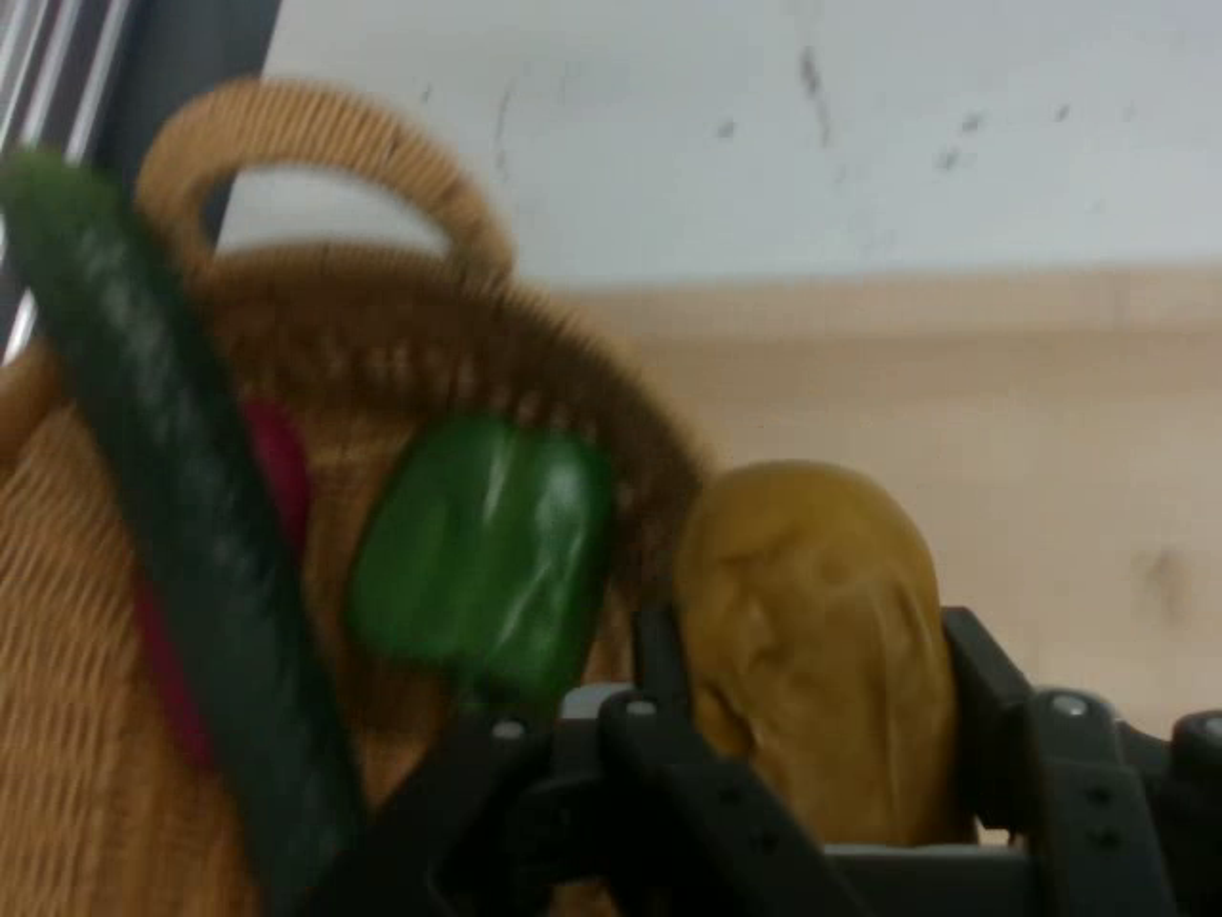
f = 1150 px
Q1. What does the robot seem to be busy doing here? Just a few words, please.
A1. Moving produce into or out of a basket

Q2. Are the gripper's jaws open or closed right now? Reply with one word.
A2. Open

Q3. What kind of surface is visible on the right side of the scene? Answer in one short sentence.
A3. It is a light wood-coloured surface with a whitish, marked area beyond it.

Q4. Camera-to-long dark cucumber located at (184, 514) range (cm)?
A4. The long dark cucumber located at (184, 514) appears at a camera distance of 29.3 cm.

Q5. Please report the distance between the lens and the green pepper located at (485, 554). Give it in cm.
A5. The photo places the green pepper located at (485, 554) at a depth of 30.5 cm.

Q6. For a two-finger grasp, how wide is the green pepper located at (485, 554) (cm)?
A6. To grasp the green pepper located at (485, 554), the gripper must open about 6.7 cm.

